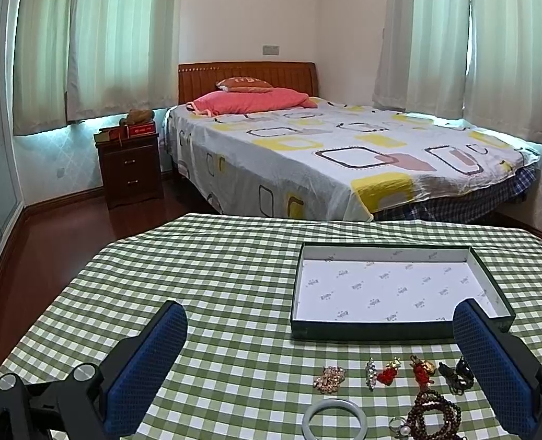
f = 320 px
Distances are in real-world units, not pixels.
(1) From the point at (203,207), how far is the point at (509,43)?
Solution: 214.7 centimetres
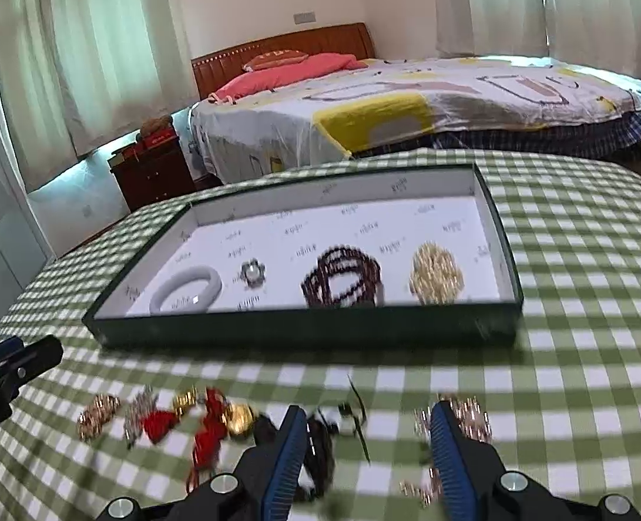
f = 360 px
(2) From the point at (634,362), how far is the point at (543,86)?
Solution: 103.5 centimetres
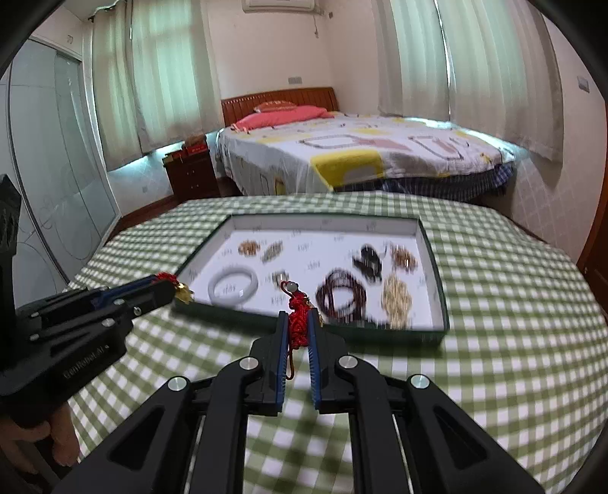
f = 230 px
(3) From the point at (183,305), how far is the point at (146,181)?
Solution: 246.9 centimetres
